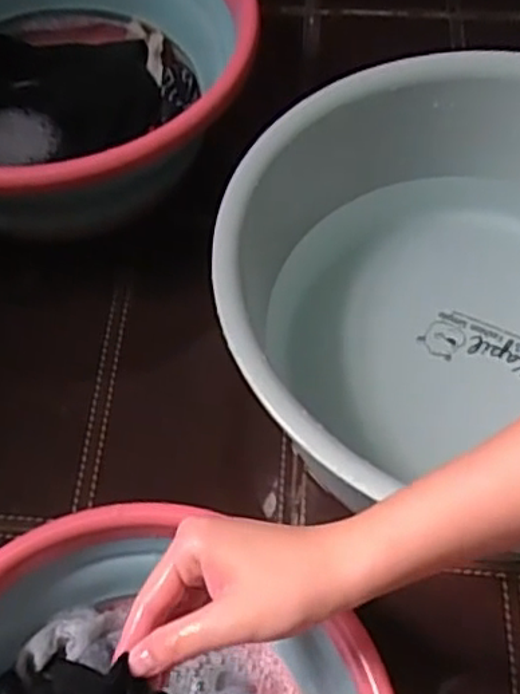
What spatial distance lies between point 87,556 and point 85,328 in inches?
12.94

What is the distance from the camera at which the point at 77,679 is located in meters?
0.445

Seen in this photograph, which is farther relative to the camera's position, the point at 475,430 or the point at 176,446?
the point at 176,446

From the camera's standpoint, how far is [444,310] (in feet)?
2.090

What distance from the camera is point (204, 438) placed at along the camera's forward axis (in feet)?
2.572

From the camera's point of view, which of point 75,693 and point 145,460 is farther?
point 145,460

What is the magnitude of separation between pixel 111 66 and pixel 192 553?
1.797 ft

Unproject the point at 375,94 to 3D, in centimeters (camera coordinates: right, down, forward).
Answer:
(8.5, -18.5, 60.2)

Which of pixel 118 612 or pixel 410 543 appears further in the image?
pixel 118 612

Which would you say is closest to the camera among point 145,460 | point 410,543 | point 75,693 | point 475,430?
point 410,543

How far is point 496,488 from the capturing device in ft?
1.084

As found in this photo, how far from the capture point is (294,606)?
0.332m

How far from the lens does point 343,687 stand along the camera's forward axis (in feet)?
1.448

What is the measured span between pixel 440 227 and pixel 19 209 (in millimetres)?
346

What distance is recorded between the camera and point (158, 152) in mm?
582

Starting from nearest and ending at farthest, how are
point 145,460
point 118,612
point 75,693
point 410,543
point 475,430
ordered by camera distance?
point 410,543, point 75,693, point 118,612, point 475,430, point 145,460

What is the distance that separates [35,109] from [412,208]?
354 millimetres

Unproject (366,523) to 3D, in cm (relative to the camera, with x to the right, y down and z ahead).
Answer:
(4.7, 8.0, 34.9)

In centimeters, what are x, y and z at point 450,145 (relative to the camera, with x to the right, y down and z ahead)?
(15.0, -15.7, 64.3)

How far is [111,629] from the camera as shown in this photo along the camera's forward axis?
48.7 centimetres

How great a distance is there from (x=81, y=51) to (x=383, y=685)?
24.64 inches

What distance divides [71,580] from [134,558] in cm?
4.1

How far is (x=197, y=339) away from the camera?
0.758 m
